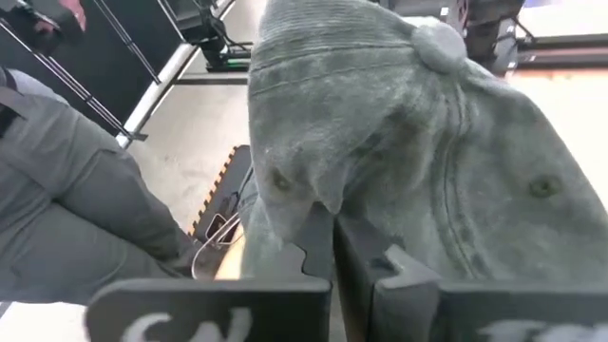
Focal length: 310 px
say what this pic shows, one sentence A black gripper is pinching a faded grey cap in an indoor workspace, with someone in grey trousers off to the left.
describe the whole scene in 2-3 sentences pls A wrist camera looks past black gripper jaws at a washed grey fabric cap with a button on top, which fills much of the view. On the left is part of a person in grey trousers, near a dark mat with a jagged orange edge and some cables. Dark frames and other equipment stand on the pale floor in the background.
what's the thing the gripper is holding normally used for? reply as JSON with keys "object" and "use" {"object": "cap", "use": "worn on the head, often to shade the face from the sun"}
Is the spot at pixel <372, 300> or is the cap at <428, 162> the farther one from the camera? The cap at <428, 162>
